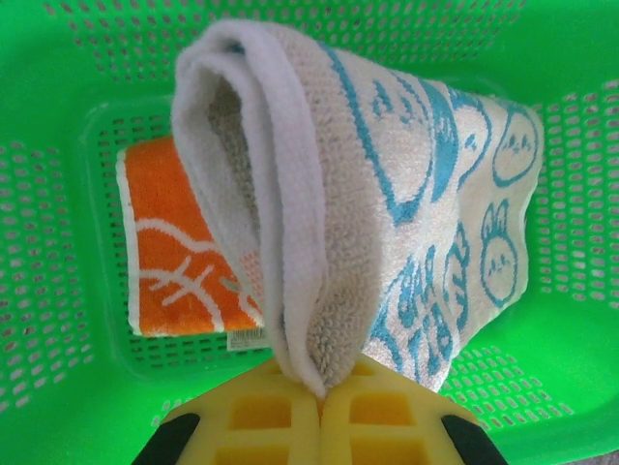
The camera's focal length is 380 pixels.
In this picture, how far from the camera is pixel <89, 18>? 17.4 cm
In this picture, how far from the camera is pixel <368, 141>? 7.5 cm
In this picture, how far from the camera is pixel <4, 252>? 18.4 cm
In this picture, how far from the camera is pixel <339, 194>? 6.8 cm
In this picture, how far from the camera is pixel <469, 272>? 21.4 cm
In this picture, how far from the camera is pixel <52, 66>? 19.3 cm
